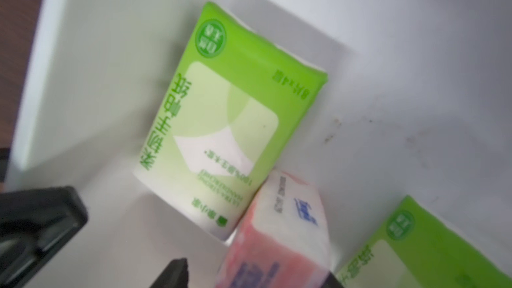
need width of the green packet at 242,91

The breadth of the green packet at 242,91 is about 5.2 centimeters.

